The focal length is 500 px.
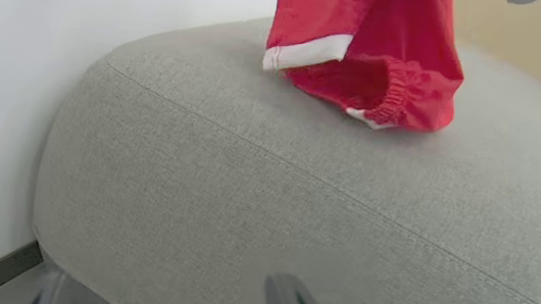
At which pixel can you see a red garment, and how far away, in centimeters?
(373, 16), 45.2 centimeters

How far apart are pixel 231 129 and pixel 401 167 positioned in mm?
141

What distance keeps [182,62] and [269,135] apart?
0.382 feet

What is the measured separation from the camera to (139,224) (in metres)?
0.448

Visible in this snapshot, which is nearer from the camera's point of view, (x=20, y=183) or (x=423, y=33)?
(x=423, y=33)

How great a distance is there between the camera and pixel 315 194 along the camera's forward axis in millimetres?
404

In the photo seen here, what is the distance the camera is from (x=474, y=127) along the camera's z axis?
55.4 centimetres

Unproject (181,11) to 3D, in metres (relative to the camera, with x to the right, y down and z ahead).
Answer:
(-0.116, -0.182, 0.670)

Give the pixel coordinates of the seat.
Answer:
[340,220]

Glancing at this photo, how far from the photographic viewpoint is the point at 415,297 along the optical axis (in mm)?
382

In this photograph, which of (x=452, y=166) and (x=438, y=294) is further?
(x=452, y=166)

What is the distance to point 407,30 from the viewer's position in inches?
17.69

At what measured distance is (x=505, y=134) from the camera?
0.576m

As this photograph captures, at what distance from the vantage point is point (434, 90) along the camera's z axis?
0.443 metres

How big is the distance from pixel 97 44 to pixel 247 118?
0.225m

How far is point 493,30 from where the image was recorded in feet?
5.884

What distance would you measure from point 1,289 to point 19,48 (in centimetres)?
32.2

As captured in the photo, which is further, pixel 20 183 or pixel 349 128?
pixel 20 183

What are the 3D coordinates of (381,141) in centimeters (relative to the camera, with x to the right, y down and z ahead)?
(9.1, -0.7, 44.7)
